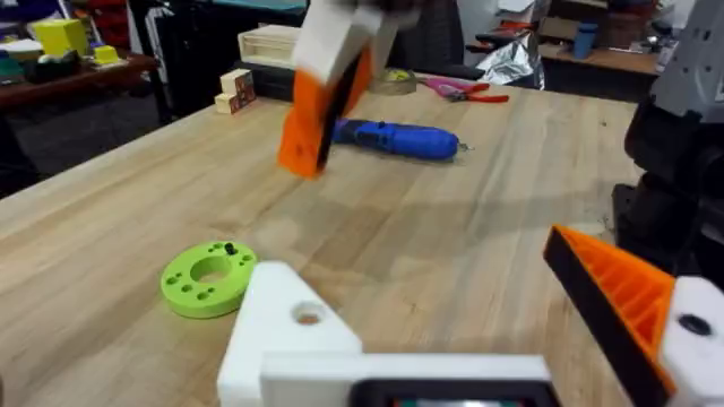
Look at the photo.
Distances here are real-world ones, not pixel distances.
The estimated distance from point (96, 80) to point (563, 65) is 72.8 inches.
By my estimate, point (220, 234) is 18.2 inches from the camera.
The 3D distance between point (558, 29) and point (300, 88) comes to 77.1 inches.
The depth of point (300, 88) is 11.4 inches.
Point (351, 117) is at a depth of 29.8 inches.
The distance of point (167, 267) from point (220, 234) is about 3.3 inches.
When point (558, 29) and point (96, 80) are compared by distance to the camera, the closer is point (96, 80).
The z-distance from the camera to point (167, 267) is 15.2 inches.
